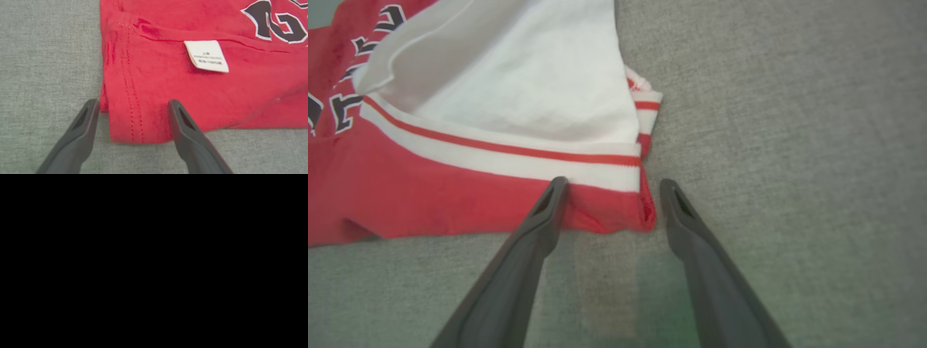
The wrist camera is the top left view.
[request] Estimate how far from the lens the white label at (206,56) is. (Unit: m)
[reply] 0.143 metres
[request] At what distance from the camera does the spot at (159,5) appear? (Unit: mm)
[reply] 175 millimetres
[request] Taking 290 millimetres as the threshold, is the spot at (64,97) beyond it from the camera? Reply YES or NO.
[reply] NO
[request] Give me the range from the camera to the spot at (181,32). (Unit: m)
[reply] 0.155 metres
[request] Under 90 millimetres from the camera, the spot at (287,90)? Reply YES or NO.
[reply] NO
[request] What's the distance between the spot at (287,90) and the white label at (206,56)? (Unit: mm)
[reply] 67 millimetres
